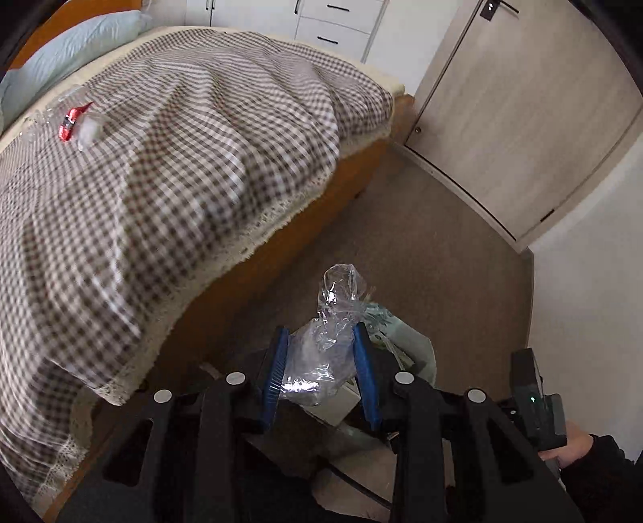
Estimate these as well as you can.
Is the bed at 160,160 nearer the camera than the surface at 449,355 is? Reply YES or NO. YES
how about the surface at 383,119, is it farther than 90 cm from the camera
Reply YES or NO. NO
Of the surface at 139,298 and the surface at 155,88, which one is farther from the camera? The surface at 155,88
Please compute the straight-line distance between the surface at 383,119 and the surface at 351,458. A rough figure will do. 79 cm
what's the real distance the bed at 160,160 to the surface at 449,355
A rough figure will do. 85 cm
